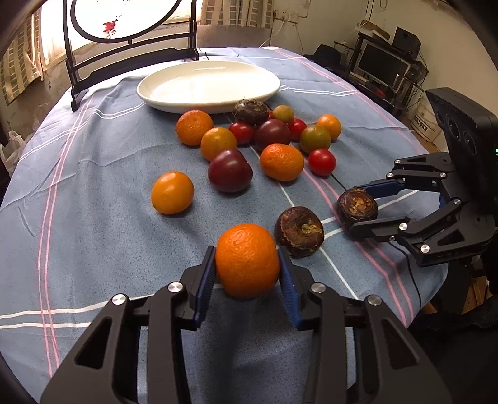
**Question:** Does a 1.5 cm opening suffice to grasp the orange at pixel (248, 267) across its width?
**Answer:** No.

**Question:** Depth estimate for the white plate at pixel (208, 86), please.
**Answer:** The white plate at pixel (208, 86) is at a depth of 30.9 cm.

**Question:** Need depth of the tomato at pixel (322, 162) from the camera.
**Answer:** From the lens, the tomato at pixel (322, 162) is about 18.8 cm away.

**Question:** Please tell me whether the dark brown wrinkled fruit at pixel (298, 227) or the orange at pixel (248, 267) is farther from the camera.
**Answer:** In this photo, of the dark brown wrinkled fruit at pixel (298, 227) and the orange at pixel (248, 267), the more distant one is the dark brown wrinkled fruit.

